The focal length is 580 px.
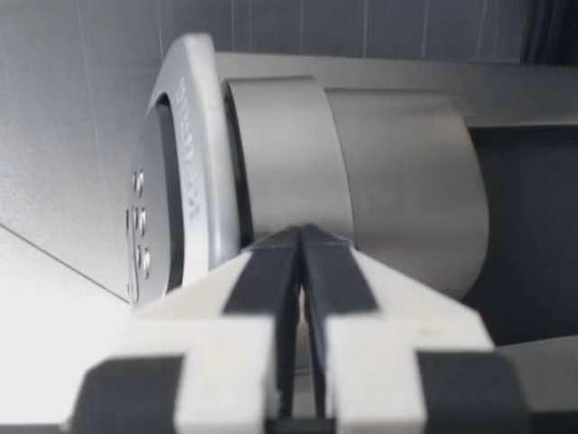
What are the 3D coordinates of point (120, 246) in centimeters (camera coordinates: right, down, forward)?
(-14.1, 2.5, 43.7)

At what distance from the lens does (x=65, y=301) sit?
1.466ft

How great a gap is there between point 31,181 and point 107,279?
94 mm

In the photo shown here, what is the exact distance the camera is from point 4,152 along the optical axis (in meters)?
0.390

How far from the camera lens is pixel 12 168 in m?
0.396

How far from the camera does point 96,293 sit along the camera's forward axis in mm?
449

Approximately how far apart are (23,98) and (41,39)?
4.1 cm

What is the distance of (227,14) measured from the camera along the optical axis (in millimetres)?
389

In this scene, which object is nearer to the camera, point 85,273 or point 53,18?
point 53,18

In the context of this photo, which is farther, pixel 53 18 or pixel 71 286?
pixel 71 286

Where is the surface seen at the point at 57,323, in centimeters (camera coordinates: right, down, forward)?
(-19.7, 8.6, 45.3)

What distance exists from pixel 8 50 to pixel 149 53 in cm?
8.6

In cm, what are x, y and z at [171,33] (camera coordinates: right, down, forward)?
(-9.1, -12.1, 38.5)

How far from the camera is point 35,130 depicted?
1.276 feet

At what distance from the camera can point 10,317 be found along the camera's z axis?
442 mm

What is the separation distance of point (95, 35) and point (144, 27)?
3.2 cm

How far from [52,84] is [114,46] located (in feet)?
0.157

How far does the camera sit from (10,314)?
1.447ft

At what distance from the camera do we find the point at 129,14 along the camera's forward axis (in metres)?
0.371

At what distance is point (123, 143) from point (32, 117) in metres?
0.060
